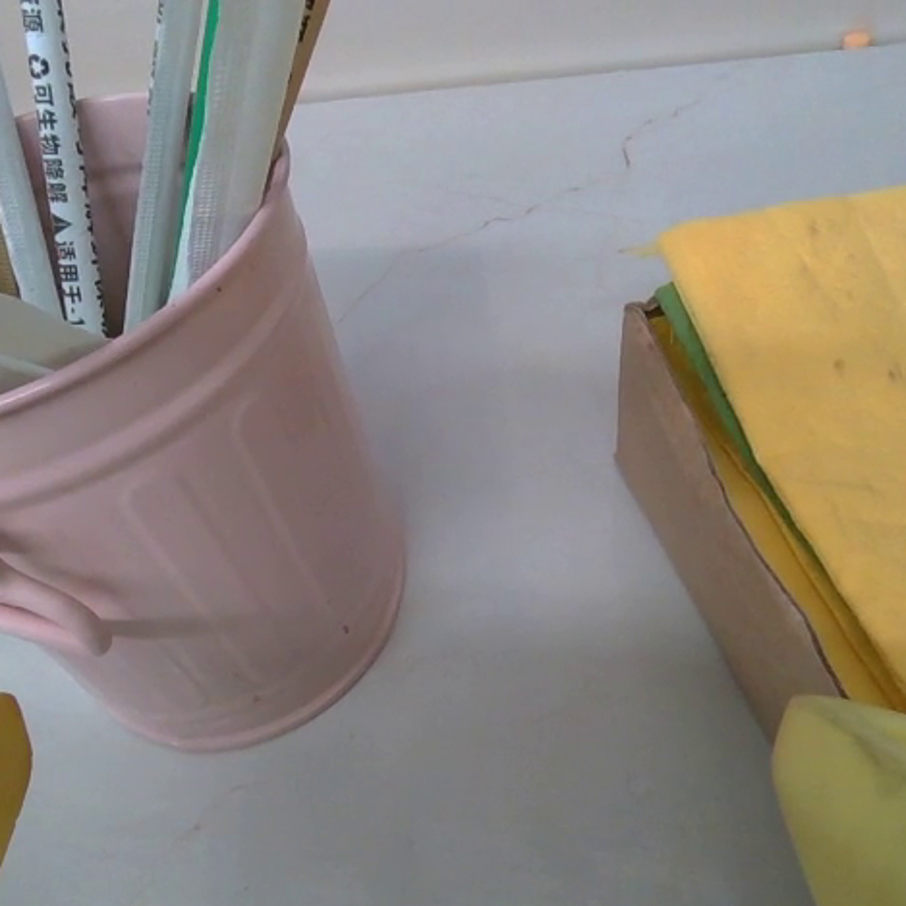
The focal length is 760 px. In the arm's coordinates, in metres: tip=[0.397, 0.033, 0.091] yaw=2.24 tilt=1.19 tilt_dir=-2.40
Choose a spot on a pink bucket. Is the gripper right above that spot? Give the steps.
Pink bucket: at (143, 543)
Going straight down, the gripper lands at: (468, 885)
Gap right in the image ≈ -0.042 m
Gap up in the image ≈ 0.033 m
Image right, in the arm's axes = (cos(yaw), sin(yaw)) = (cos(2.24), sin(2.24)) = (-0.620, 0.784)
Image up, in the arm's axes = (-sin(yaw), cos(yaw)) = (-0.784, -0.620)
Move = gap right × image right + gap up × image up = -0.042 × (-0.620, 0.784) + 0.033 × (-0.784, -0.620) = (0.000, -0.053) m
New position = tip + move = (0.397, 0.033) + (0.000, -0.053) = (0.397, -0.020) m
Length of the move = √(0.000² + (-0.053)²) = 0.053 m
Lined up (within 0.02 m)? 0.053 ≥ 0.02, so no
